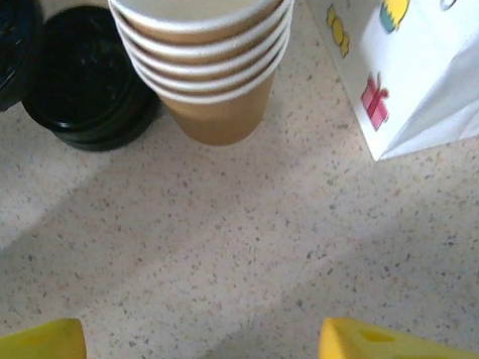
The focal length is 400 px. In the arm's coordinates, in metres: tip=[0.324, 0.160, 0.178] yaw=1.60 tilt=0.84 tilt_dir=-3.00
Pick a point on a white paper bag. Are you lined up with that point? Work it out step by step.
White paper bag: pixel (414, 36)
Going straight down, the gripper lands at: (234, 342)
Offset right in the image ~ 0.099 m
Offset up in the image ~ 0.138 m
Image right, in the arm's axes = (cos(yaw), sin(yaw)) = (cos(1.60), sin(1.60)) = (-0.029, 1.000)
Image up, in the arm's axes = (-sin(yaw), cos(yaw)) = (-1.000, -0.029)
Move = offset right * image right + offset up * image up = 0.099 * (-0.029, 1.000) + 0.138 * (-1.000, -0.029) = (-0.141, 0.095) m
New position = tip + move = (0.324, 0.160) + (-0.141, 0.095) = (0.183, 0.255) m
Length of the move = sqrt((-0.141)**2 + 0.095**2) = 0.170 m
Lined up (within 0.02 m)? 0.170 >= 0.02, so no
